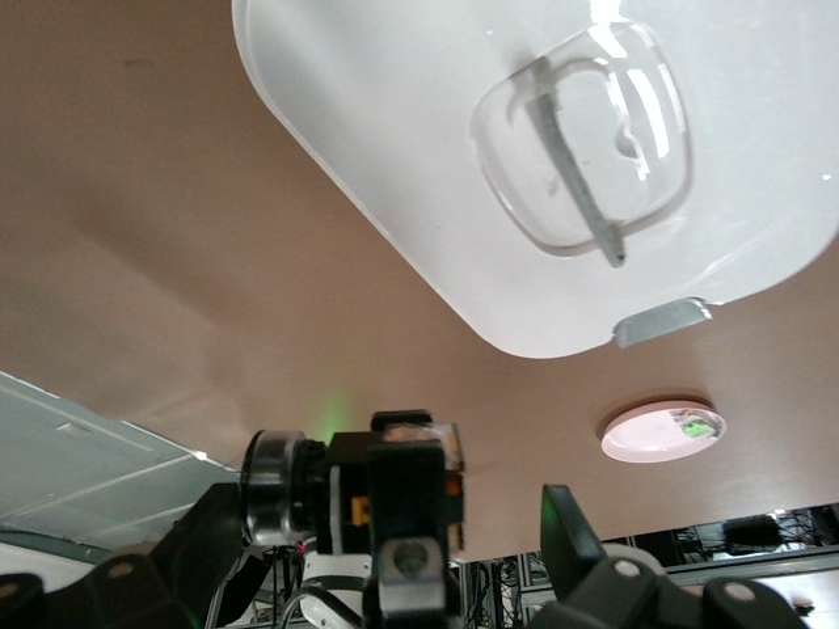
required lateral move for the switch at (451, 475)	right
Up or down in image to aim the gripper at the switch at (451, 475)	up
